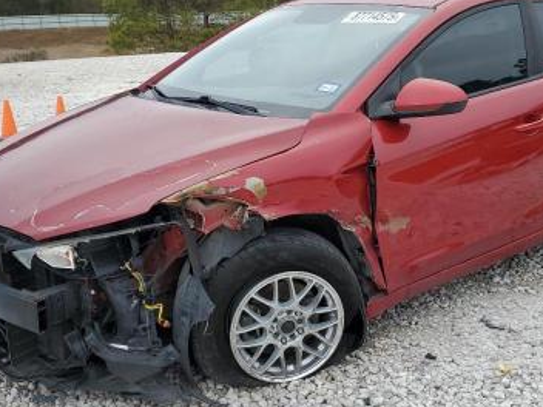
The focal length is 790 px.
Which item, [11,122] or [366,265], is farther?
[11,122]

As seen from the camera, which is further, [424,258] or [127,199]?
[424,258]

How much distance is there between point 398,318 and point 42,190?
1.89m

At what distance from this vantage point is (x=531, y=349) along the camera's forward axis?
12.1 ft

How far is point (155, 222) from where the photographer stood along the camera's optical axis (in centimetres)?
318

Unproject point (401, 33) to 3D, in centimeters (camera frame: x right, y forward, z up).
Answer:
(64, 382, 84)

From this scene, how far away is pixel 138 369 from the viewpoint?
10.3 feet

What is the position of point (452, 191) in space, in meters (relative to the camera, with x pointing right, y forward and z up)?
(0.87, 3.74, 0.06)

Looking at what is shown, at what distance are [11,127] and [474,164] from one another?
656 centimetres

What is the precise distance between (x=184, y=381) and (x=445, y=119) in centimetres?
168

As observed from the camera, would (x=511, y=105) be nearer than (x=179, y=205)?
No

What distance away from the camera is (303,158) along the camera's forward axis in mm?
3340

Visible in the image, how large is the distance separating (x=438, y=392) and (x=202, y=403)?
39.6 inches

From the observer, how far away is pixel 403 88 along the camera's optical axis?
351 centimetres

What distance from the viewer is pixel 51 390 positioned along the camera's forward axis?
353 centimetres

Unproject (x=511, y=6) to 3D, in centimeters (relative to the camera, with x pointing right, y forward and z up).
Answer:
(132, 424, 109)

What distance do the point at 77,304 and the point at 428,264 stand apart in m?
1.61

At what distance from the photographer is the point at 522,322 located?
3.96 meters

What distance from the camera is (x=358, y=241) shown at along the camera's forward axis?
3491 millimetres

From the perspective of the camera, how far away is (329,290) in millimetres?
3410

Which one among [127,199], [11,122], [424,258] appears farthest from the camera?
[11,122]

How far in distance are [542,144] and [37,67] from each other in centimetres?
1871

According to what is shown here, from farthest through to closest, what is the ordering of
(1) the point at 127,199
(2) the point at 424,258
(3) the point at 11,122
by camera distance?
(3) the point at 11,122, (2) the point at 424,258, (1) the point at 127,199
